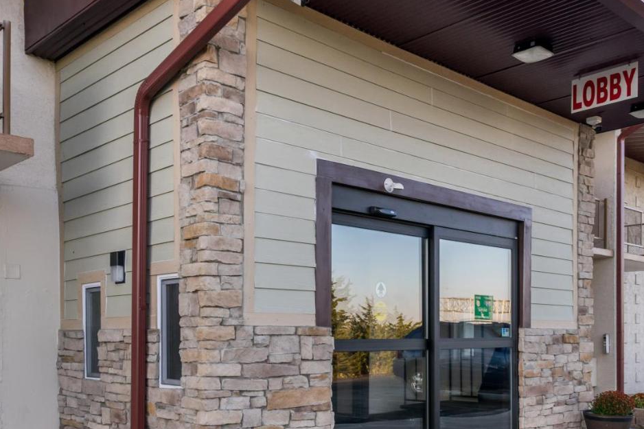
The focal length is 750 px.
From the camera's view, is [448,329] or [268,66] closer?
[268,66]

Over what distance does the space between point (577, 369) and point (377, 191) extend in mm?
4417

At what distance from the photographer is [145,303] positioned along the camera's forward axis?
21.5 feet

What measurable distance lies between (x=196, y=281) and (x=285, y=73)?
2.04 meters

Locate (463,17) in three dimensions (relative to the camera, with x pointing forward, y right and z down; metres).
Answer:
(7.01, 1.32, -1.84)

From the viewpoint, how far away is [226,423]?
591cm

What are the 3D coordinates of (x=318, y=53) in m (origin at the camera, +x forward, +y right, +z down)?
(7.01, -0.03, -1.50)

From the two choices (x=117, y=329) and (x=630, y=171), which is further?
(x=630, y=171)

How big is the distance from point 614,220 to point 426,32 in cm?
656

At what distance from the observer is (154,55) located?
6753 millimetres

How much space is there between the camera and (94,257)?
7.42m

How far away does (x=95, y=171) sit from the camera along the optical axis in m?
7.46

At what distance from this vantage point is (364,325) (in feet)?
24.3

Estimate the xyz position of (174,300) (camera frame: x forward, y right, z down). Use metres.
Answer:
(6.47, -1.27, 0.74)

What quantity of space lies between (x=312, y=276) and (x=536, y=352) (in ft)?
12.9

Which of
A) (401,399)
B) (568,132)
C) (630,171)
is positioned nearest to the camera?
(401,399)

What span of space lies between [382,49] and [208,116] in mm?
2332

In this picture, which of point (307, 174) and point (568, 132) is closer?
point (307, 174)

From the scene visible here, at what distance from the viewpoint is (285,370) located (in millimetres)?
6382

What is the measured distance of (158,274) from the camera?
6553 mm

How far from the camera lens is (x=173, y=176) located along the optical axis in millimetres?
6442

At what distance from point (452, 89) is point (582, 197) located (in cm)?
313

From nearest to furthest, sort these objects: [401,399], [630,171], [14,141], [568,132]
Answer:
[14,141] → [401,399] → [568,132] → [630,171]
